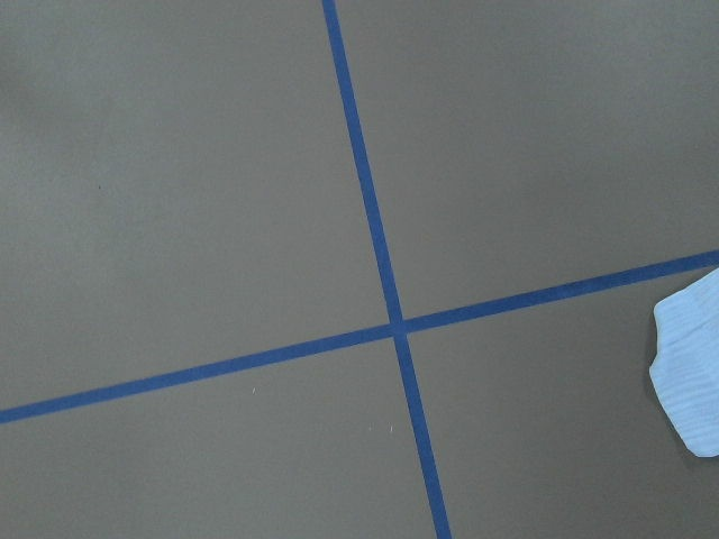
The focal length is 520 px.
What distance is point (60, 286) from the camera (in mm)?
408

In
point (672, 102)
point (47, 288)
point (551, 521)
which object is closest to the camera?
point (551, 521)

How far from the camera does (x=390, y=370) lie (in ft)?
1.232

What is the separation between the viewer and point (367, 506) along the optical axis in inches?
14.40

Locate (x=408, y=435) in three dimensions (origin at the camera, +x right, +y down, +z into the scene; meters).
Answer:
(0.034, 0.115, 0.369)

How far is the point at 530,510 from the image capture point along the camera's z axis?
354 mm

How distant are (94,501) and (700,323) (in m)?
0.449

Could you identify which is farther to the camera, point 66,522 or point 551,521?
point 66,522

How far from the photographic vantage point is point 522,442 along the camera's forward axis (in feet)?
1.181

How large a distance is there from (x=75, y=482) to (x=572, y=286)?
15.40 inches

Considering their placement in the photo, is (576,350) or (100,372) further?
(100,372)

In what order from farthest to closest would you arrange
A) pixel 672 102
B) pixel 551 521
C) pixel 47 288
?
1. pixel 47 288
2. pixel 672 102
3. pixel 551 521

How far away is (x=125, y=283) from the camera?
403 mm

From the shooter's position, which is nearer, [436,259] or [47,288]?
[436,259]

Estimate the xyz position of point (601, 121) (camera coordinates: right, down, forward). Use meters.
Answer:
(0.177, -0.110, 0.382)

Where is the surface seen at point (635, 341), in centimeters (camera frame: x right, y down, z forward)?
(19.0, 4.8, 36.1)

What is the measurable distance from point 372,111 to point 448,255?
0.412 ft

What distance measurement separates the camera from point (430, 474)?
365 millimetres

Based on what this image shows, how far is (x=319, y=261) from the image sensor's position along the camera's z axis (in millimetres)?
390

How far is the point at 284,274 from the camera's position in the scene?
15.42 inches

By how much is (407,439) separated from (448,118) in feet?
0.780

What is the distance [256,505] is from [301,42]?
35.3cm

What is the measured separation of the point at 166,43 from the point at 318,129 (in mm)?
149
